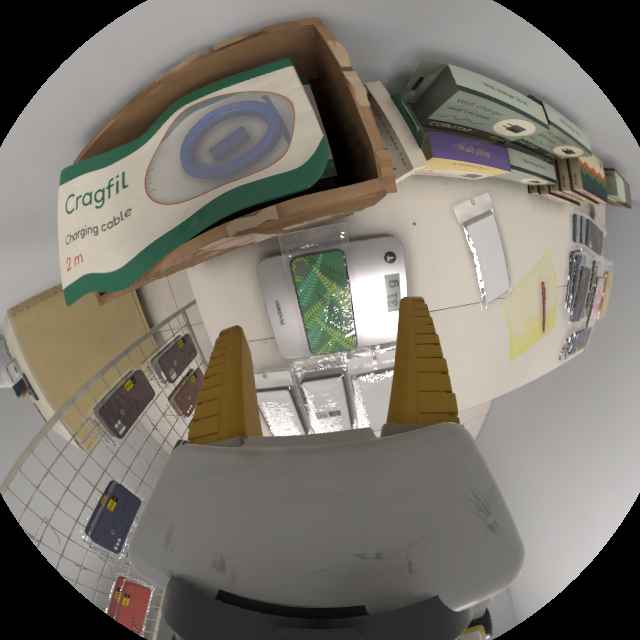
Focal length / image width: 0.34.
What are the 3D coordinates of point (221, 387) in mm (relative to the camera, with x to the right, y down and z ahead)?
(-45, 31, 90)

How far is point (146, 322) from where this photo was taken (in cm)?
102.5

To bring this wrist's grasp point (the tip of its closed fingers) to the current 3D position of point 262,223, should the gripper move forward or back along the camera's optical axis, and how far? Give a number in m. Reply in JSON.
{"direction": "back", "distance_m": 0.058}

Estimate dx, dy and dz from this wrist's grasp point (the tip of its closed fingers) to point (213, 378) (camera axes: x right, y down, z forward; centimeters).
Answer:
(-5.4, 2.3, -7.1)

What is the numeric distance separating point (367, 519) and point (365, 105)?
0.533 feet

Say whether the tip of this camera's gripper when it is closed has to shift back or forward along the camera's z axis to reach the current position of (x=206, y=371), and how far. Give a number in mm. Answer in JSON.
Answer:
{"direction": "back", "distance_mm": 63}

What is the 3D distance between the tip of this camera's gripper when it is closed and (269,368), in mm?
260

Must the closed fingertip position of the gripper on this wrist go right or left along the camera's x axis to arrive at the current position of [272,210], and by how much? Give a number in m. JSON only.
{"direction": "left", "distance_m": 0.026}

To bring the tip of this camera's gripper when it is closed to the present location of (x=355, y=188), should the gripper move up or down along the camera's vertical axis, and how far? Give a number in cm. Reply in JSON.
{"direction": "up", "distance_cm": 7.4}

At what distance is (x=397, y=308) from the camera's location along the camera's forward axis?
0.326 meters

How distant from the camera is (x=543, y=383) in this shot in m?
0.815

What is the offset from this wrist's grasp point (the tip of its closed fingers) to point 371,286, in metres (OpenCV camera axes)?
(0.075, -0.055, 0.146)

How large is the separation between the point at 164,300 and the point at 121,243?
125.7 cm

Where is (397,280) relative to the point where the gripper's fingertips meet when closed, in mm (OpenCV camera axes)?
(114, -64, 141)

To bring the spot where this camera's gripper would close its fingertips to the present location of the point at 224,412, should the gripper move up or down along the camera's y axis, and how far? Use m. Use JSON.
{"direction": "down", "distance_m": 0.031}

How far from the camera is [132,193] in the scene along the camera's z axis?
97 millimetres

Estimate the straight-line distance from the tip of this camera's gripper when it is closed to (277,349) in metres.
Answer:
0.228

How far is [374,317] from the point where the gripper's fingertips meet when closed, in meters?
0.185

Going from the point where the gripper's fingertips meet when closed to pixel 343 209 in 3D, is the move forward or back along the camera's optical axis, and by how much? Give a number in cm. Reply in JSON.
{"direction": "back", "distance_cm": 2.1}

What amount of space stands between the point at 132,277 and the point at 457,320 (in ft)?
1.495
